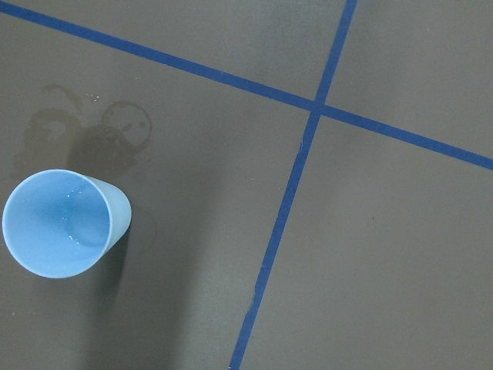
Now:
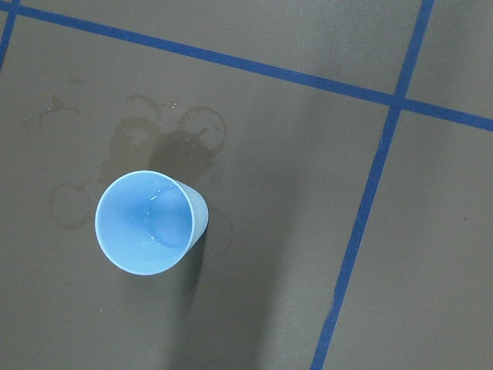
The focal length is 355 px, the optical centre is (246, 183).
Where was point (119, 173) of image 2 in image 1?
[34, 167]
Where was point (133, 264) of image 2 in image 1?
[46, 266]
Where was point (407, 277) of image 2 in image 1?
[321, 272]
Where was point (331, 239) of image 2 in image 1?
[253, 237]
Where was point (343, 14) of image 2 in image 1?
[270, 18]
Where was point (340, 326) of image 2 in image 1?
[260, 319]
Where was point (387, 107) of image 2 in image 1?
[308, 112]
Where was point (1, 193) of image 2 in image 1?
out of view
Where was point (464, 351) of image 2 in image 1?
[368, 338]
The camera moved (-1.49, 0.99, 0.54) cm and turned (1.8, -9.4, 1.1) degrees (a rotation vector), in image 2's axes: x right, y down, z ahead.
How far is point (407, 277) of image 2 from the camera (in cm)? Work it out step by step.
In image 1: (321, 272)
Lens distortion: small
Without the rotation = (321, 272) rotated by (-1.8, 9.4, -1.1) degrees = (388, 287)
Disparity in x = 388 - 407 = -19 px
Pixels from centre = 388 - 246 = 142 px
Depth = (focal length × move right - pixels from centre × move ahead) / disparity = (355 × (-1.49) - 142 × 0.54) / (-19) = (-528.95 - 76.68) / (-19) = -605.63 / (-19) = 31.9 cm
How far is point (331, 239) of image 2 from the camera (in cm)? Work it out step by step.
In image 1: (253, 237)
Lens distortion: small
Without the rotation = (253, 237) rotated by (-1.8, 9.4, -1.1) degrees = (313, 249)
Disparity in x = 313 - 331 = -18 px
Pixels from centre = 313 - 246 = 67 px
Depth = (focal length × move right - pixels from centre × move ahead) / disparity = (355 × (-1.49) - 67 × 0.54) / (-18) = (-528.95 - 36.18) / (-18) = -565.13 / (-18) = 31.4 cm
